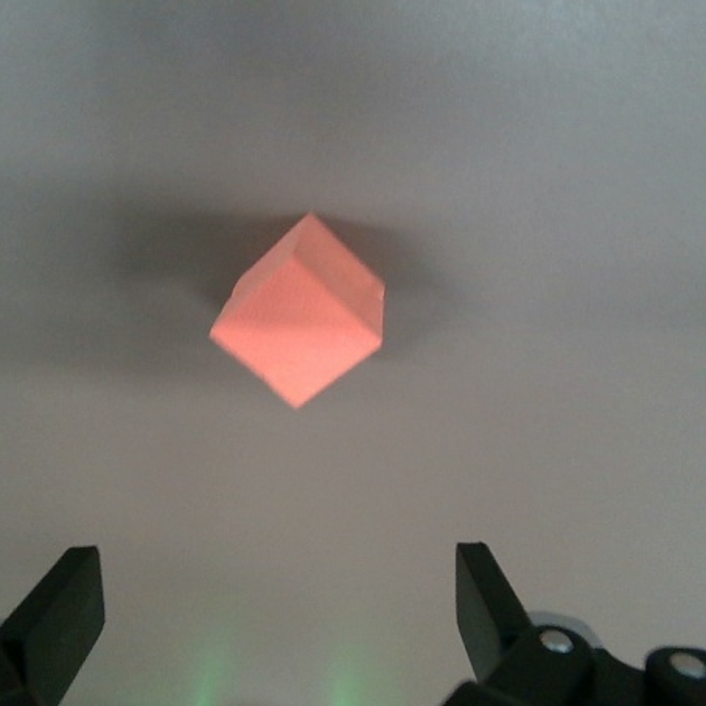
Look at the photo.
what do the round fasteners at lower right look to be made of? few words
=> Shiny silver metal
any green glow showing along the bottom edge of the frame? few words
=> Yes, two faint green patches
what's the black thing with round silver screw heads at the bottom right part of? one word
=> Gripper
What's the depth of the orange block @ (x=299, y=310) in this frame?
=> 27.9 cm
